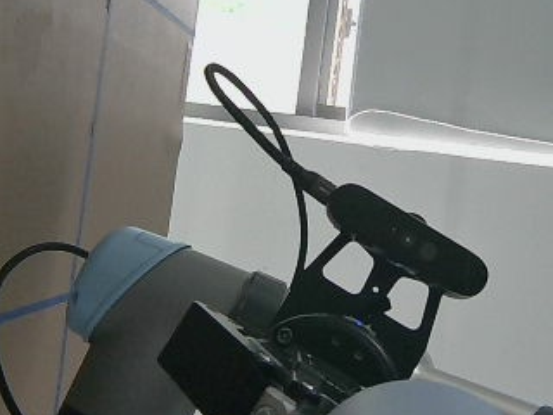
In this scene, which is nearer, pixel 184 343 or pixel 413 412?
pixel 413 412

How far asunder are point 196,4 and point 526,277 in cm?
150.3

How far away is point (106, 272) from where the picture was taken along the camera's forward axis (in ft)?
1.642

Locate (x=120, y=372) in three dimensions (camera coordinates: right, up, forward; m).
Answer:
(-0.086, -0.092, 0.469)

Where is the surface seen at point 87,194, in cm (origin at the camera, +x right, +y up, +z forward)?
(-23.0, 1.7, 102.3)

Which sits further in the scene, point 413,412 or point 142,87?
point 142,87

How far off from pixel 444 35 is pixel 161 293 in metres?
2.096

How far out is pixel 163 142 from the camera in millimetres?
1303

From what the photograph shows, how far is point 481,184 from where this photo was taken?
2.428 metres

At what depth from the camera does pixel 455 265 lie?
40.6 centimetres

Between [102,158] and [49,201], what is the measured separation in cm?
15.3

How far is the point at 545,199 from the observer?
240.3 cm

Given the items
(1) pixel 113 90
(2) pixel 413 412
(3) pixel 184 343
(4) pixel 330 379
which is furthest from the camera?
(1) pixel 113 90

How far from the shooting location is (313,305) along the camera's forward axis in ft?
1.420

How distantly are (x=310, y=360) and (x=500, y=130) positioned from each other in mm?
2168

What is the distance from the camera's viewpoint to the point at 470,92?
241.9 cm

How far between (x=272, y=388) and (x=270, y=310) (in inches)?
8.98

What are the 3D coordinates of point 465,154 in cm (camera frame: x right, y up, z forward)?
(58.3, 16.2, 242.6)

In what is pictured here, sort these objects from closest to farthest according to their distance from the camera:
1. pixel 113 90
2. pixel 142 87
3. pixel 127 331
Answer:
pixel 127 331 → pixel 113 90 → pixel 142 87

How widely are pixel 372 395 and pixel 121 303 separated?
0.264 m

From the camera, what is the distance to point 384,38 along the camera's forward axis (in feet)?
8.023

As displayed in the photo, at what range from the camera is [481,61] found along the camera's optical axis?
7.897ft
